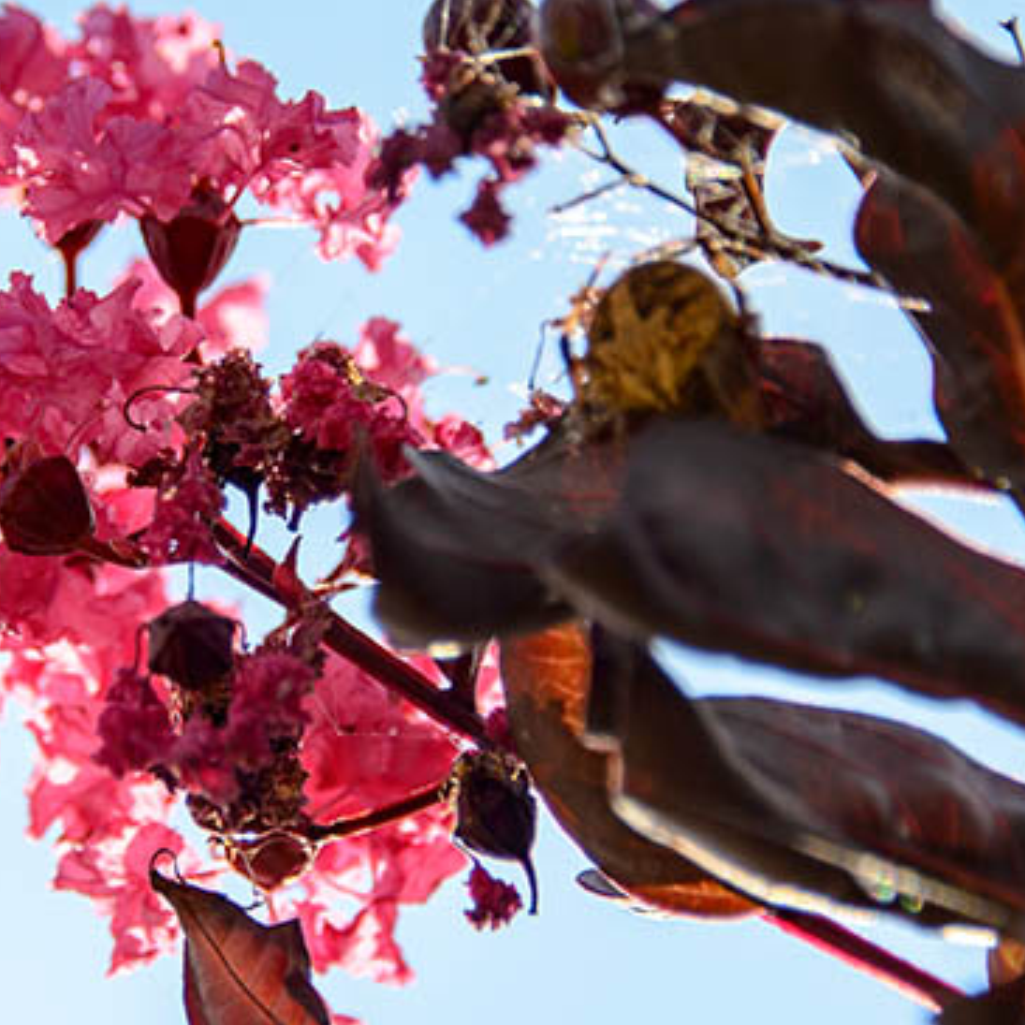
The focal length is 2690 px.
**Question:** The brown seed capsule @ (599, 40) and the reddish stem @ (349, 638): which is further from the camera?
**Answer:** My answer is the reddish stem.

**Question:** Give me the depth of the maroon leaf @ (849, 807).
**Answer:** The maroon leaf @ (849, 807) sits about 17.7 centimetres away.

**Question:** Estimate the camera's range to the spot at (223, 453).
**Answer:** Approximately 25.0 centimetres.

